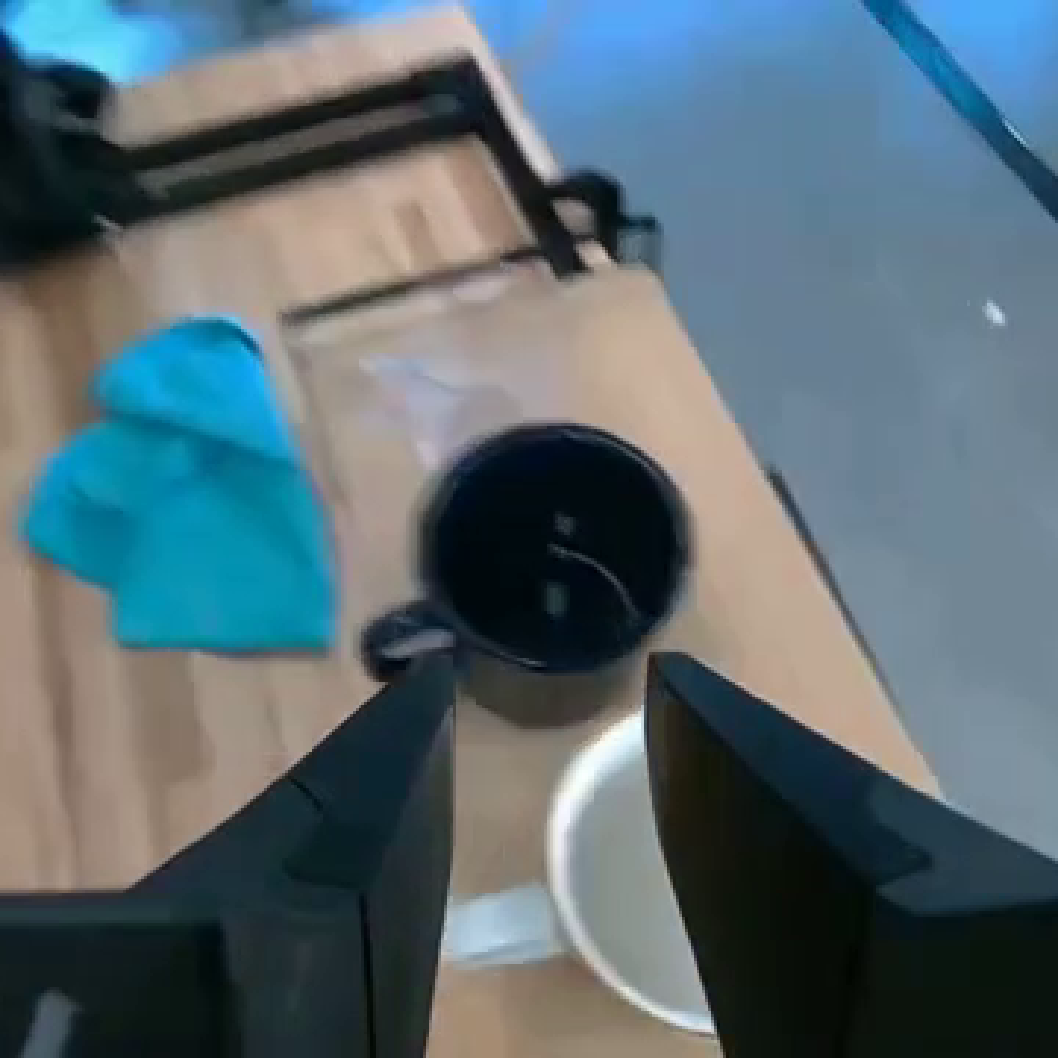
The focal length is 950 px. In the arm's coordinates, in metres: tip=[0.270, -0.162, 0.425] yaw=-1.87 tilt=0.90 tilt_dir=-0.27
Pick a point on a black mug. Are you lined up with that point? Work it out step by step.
Black mug: pixel (553, 518)
Where the gripper would land, going straight down: (517, 1009)
Gap right in the picture ≈ 0.015 m
Gap up in the picture ≈ 0.164 m
Picture right, in the arm's axes = (cos(yaw), sin(yaw)) = (cos(-1.87), sin(-1.87)) = (-0.295, -0.956)
Picture up, in the arm's axes = (-sin(yaw), cos(yaw)) = (0.956, -0.295)
Move = gap right × picture right + gap up × picture up = 0.015 × (-0.295, -0.956) + 0.164 × (0.956, -0.295) = (0.152, -0.063) m
Goal = tip + move = (0.270, -0.162) + (0.152, -0.063) = (0.422, -0.225) m
Length of the move = √(0.152² + (-0.063)²) = 0.165 m
Lined up (within 0.02 m)? 0.165 ≥ 0.02, so no
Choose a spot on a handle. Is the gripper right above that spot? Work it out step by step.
Handle: pixel (404, 633)
Where the gripper would land, going straight down: (517, 1009)
Gap right in the picture ≈ -0.043 m
Gap up in the picture ≈ 0.111 m
Picture right, in the arm's axes = (cos(yaw), sin(yaw)) = (cos(-1.87), sin(-1.87)) = (-0.295, -0.956)
Picture up, in the arm's axes = (-sin(yaw), cos(yaw)) = (0.956, -0.295)
Move = gap right × picture right + gap up × picture up = -0.043 × (-0.295, -0.956) + 0.111 × (0.956, -0.295) = (0.119, 0.008) m
Goal = tip + move = (0.270, -0.162) + (0.119, 0.008) = (0.389, -0.154) m
Length of the move = √(0.119² + 0.008²) = 0.119 m
Lined up (within 0.02 m)? 0.119 ≥ 0.02, so no
